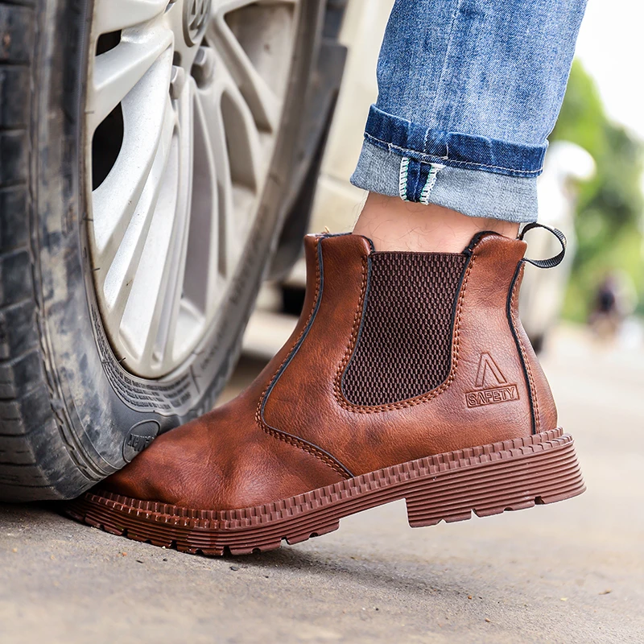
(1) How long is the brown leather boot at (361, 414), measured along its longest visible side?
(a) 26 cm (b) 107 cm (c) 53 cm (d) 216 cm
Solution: (a) 26 cm
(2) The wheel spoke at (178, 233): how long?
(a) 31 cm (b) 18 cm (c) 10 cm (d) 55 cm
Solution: (b) 18 cm
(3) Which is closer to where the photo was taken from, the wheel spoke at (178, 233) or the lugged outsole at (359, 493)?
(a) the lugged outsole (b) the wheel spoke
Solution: (a) the lugged outsole
